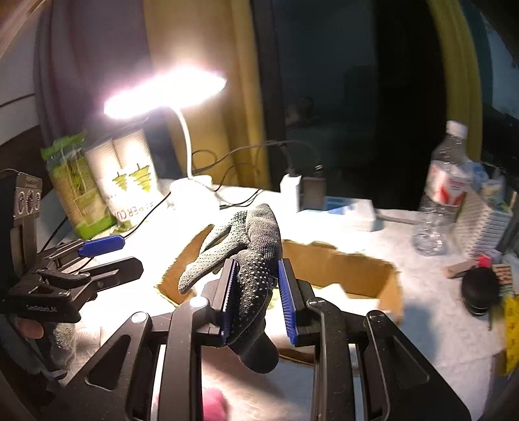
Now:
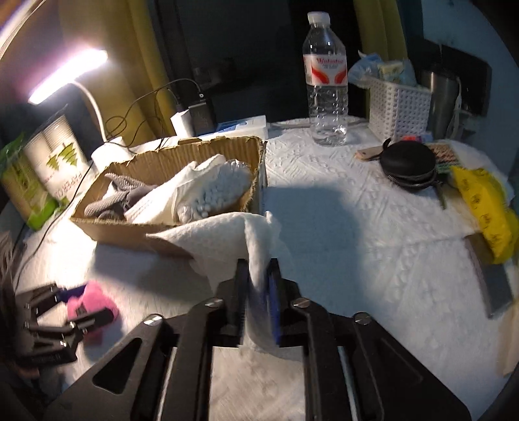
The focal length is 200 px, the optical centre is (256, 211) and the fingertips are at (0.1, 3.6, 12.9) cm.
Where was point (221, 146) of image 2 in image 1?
[356, 262]
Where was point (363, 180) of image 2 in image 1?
[445, 302]
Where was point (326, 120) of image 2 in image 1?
[432, 233]
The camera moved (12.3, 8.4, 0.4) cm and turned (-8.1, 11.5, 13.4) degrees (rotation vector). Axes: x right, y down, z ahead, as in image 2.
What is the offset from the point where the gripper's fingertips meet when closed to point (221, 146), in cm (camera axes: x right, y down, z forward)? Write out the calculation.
In image 1: (356, 262)
Lens distortion: too large to triangulate
Depth by eye ≈ 23.0 cm
Right of the camera ≈ -4.3 cm
Down from the camera ≈ -7.9 cm
Offset = (right, down, depth) - fingertips = (-4.3, -7.9, 23.0) - (0.1, 3.6, 12.9) = (-4.4, -11.5, 10.1) cm
Between the fingers? no
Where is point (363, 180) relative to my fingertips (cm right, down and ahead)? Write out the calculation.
In image 1: (445, 302)
Lens distortion: too large to triangulate
Depth by eye ≈ 23.4 cm
Right of the camera ≈ 14.0 cm
Down from the camera ≈ -4.0 cm
Offset = (right, down, depth) - fingertips = (14.0, -4.0, 23.4) - (0.1, 3.6, 12.9) = (13.9, -7.6, 10.5) cm
Between the fingers? no
